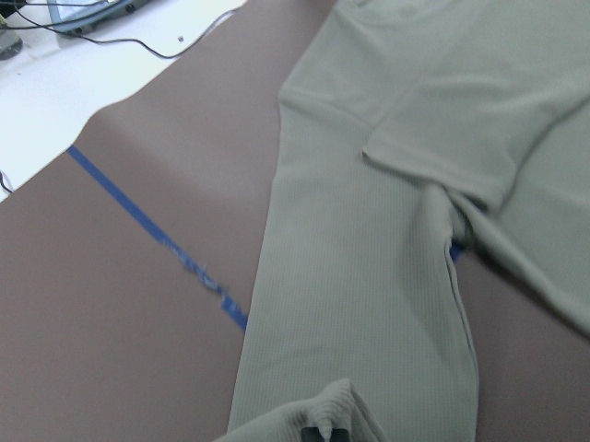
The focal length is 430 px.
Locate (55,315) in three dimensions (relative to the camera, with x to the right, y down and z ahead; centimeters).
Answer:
(-19.0, 7.3, 33.8)

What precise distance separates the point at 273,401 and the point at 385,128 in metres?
0.225

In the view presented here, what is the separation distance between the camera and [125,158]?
1.329 ft

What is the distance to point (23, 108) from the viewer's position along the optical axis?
691 mm

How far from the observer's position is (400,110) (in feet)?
1.173

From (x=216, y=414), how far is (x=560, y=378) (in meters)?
0.206

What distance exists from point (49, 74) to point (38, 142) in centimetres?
17.2

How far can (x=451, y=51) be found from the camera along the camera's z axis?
0.380 metres

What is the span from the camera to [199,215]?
35.3 cm

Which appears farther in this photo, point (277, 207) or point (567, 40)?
point (567, 40)

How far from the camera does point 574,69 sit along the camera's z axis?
344mm

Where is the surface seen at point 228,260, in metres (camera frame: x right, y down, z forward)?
(-0.051, 0.028, 0.326)

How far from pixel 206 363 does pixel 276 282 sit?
0.072 m

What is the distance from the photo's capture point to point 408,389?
0.254 m

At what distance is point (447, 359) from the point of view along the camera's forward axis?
10.15 inches

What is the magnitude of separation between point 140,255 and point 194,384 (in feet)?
0.384

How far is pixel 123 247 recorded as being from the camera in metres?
0.355

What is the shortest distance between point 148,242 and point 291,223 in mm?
120

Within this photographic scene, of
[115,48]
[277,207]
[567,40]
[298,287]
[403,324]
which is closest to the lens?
[403,324]

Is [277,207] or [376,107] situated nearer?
[277,207]

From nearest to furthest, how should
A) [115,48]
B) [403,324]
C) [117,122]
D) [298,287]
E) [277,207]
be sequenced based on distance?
1. [403,324]
2. [298,287]
3. [277,207]
4. [117,122]
5. [115,48]

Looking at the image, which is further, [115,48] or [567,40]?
[115,48]

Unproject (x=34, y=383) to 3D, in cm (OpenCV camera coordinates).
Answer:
(-19.2, 11.8, 31.4)
